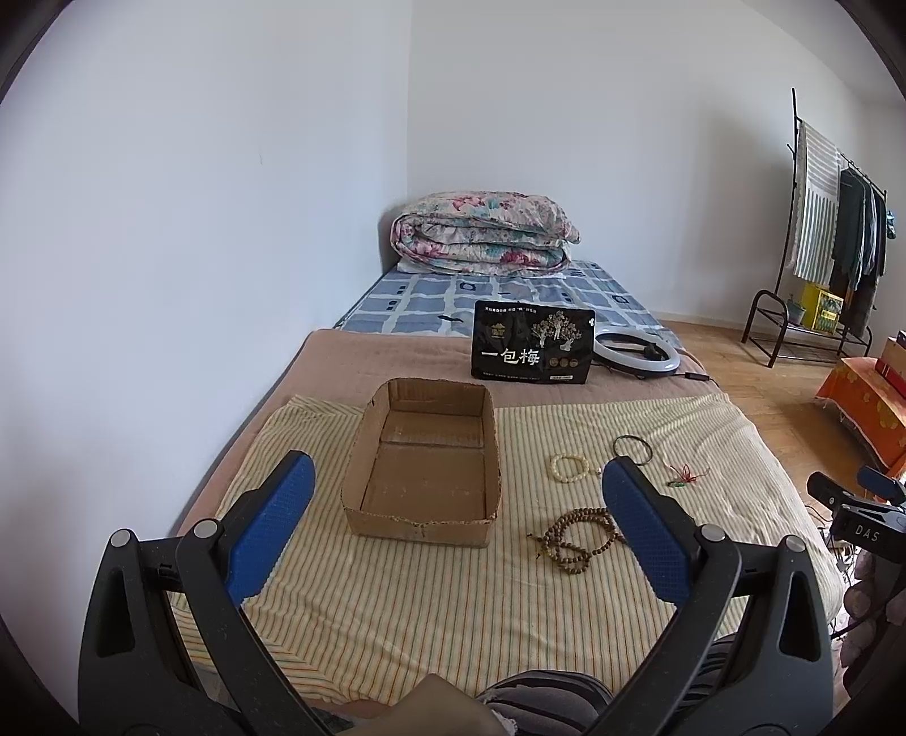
Operator: For my lab report, what is the width of the black snack bag at pixel (533, 349)? Use m.
Robot: 0.150 m.
Operator: Depth estimate for the folded floral quilt at pixel (482, 235), please. Use m.
Robot: 1.296 m.
Operator: how long is the black snack bag at pixel (533, 349)
Use m.
Robot: 0.239 m.
Operator: Tell me: the green charm at pixel (684, 474) or the striped bed cover at pixel (453, 595), which is nearer the camera?
Robot: The striped bed cover.
